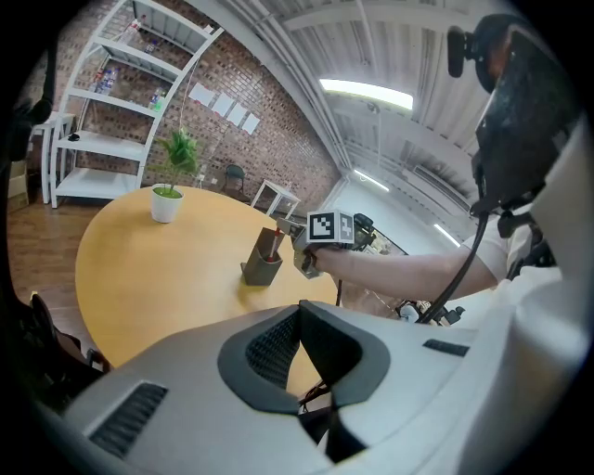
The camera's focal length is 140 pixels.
Distance to the spot at pixel <380, 298> exceeds distance to the spot at pixel <380, 147> by how much in m? Use a full sentence. -> The extra depth of the spot at pixel <380, 298> over the spot at pixel <380, 147> is 0.72 m.
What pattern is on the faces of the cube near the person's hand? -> It has black and white square marker patterns, like coded tags.
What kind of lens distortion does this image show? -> It shows strong fisheye distortion, with straight lines bending and dark corners around the view.
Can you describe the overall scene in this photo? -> A wide-angle view shows an indoor room with a rounded yellow-wood table holding a potted plant and a grey holder. An arm reaches in from the right beside a cube with black and white markers, and a grey gripper fills the foreground. Behind are white shelves, a brick wall and a white ceiling with long lights.
